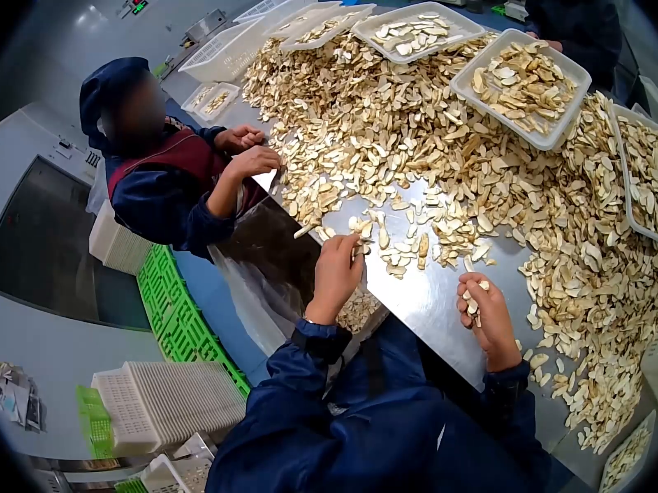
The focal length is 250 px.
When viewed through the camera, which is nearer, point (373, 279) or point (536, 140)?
point (536, 140)

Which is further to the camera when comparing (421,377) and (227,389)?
(227,389)

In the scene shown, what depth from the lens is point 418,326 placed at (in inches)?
16.09

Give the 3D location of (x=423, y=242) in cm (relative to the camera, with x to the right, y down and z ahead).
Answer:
(17.5, -0.7, 44.3)

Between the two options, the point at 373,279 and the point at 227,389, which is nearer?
the point at 373,279

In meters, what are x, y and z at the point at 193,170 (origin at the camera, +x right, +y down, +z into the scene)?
(-0.386, -0.215, 0.618)

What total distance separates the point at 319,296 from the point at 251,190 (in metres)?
0.482

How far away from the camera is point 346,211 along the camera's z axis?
0.527m

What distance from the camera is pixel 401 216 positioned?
478 millimetres

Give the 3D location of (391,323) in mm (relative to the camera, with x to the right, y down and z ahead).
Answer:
(140, 172, 534)

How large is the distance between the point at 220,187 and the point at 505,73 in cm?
66.1

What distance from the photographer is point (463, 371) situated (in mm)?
353

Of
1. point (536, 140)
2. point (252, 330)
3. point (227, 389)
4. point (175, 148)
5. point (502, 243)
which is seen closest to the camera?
point (536, 140)

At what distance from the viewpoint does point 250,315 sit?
2.331 feet

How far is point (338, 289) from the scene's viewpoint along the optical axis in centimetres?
40.6

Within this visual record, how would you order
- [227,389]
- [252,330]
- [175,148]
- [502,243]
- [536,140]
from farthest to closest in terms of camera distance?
1. [227,389]
2. [252,330]
3. [175,148]
4. [502,243]
5. [536,140]

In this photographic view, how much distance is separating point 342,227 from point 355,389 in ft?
1.050

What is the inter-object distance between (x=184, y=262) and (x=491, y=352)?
7.249 ft

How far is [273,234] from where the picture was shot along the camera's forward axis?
2.831 ft

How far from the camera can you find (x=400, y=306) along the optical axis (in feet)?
1.406

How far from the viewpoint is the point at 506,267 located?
380mm

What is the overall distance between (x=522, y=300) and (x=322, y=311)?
1.181 ft

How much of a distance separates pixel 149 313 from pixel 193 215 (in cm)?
198.8
